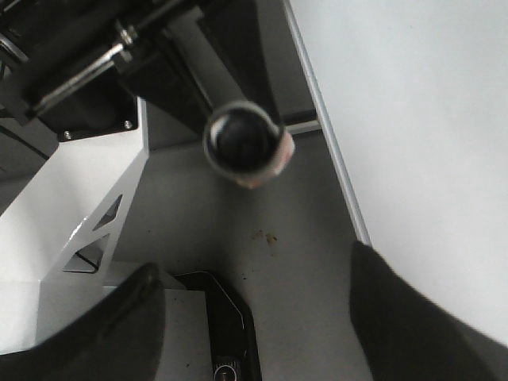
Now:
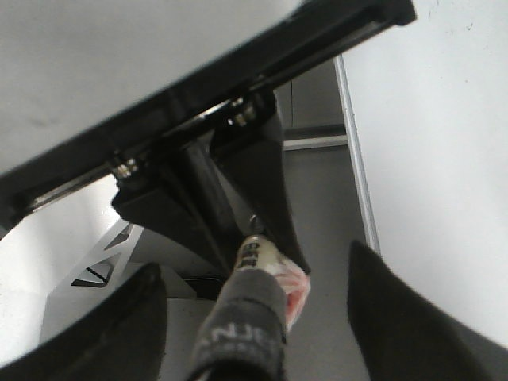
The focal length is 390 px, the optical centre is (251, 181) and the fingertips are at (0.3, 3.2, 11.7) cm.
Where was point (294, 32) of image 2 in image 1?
out of view
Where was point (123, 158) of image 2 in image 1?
[124, 23]
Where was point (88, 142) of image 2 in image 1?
[90, 11]
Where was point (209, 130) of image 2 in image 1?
[194, 6]
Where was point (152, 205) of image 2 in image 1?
[154, 72]
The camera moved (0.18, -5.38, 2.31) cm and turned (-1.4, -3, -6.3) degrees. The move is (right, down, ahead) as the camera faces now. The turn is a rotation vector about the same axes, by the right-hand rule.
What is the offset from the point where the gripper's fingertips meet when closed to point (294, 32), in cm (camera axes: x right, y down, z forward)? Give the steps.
In image 1: out of view, so can't triangulate
Estimated depth ≈ 10.1 cm
Right of the camera = (x − centre x) × depth / focal length = (294 − 251) × 10.1 / 390 = 1.1 cm
Down from the camera = (y − centre y) × depth / focal length = (32 − 181) × 10.1 / 390 = -3.9 cm
Offset = (right, down, depth) − fingertips = (1.1, -3.9, 10.1) − (0.3, 3.2, 11.7) = (0.8, -7.1, -1.6) cm
Between the fingers? no
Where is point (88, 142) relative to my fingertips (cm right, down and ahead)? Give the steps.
In image 1: (90, 11)
Lens distortion: small
Corrected for the turn = (90, 11) rotated by (1.4, 3, 6.3) degrees = (132, -13)
Disparity in y = -13 − 142 = -155 px
Pixels from centre = -13 − 181 = -194 px
Depth = (focal length × move down − pixels from centre × move ahead) / disparity = (390 × (-5.38) − (-194) × 2.31) / (-155) = (-2098.2 − (-448.14)) / (-155) = -1650.06 / (-155) = 10.6 cm
Right of the camera = (x − centre x) × depth / focal length = (88 − 251) × 10.6 / 390 = -4.4 cm
Down from the camera = (y − centre y) × depth / focal length = (142 − 181) × 10.6 / 390 = -1.1 cm
Offset = (right, down, depth) − fingertips = (-4.4, -1.1, 10.6) − (0.3, 3.2, 11.7) = (-4.7, -4.3, -1.1) cm
Between the fingers? no
